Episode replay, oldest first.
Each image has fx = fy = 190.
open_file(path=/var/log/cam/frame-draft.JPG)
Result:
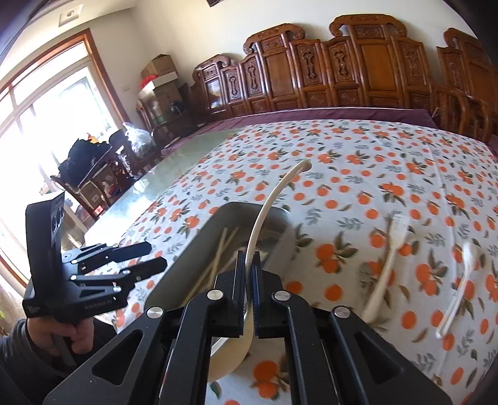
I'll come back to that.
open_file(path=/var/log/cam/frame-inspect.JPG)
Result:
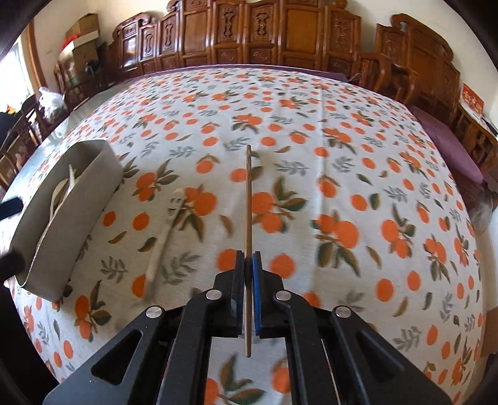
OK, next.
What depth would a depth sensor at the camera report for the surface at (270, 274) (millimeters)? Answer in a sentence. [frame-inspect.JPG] The range from the camera to the surface at (270, 274) is 99 mm.
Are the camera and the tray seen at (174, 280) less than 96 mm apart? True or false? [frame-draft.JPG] False
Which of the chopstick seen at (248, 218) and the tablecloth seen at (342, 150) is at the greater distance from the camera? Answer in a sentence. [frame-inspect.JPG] When the chopstick seen at (248, 218) and the tablecloth seen at (342, 150) are compared by camera distance, the farther is the tablecloth.
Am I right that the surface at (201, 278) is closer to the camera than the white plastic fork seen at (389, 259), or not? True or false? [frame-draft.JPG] False
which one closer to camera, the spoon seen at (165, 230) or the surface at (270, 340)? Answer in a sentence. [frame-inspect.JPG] Out of the spoon seen at (165, 230) and the surface at (270, 340), closest to the camera is the surface at (270, 340).
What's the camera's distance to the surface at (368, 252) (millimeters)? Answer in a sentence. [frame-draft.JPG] The distance from the camera to the surface at (368, 252) is 206 mm.
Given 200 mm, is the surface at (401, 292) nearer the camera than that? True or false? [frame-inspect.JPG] True
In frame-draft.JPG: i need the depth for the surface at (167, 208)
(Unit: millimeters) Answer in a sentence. The image puts the surface at (167, 208) at a depth of 472 mm.
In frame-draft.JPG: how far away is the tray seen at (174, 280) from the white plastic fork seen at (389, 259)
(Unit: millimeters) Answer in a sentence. The white plastic fork seen at (389, 259) and the tray seen at (174, 280) sit about 281 mm from each other.
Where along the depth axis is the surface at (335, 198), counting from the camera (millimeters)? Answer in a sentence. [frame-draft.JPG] The camera is separated from the surface at (335, 198) by 295 mm.
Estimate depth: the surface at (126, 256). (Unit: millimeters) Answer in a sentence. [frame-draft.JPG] The camera sees the surface at (126, 256) at a depth of 201 mm.
